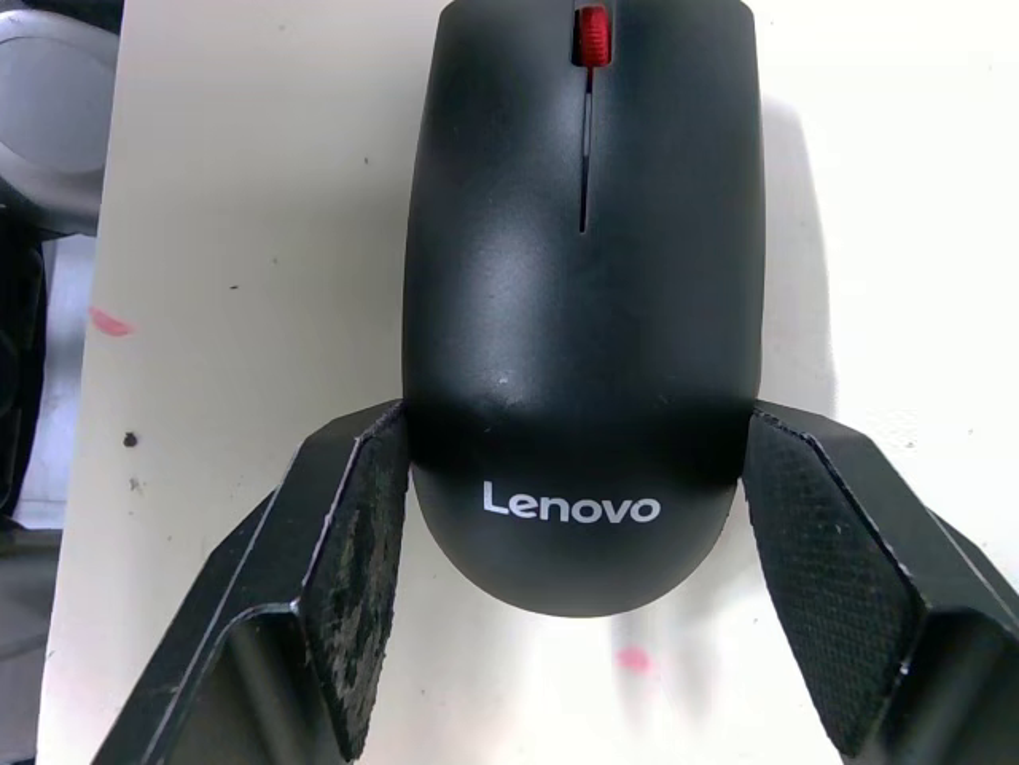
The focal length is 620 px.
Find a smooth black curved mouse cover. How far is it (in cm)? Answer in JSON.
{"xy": [581, 365], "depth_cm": 9.1}
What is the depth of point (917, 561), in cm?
5.9
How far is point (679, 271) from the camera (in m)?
0.094
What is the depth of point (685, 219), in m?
0.096
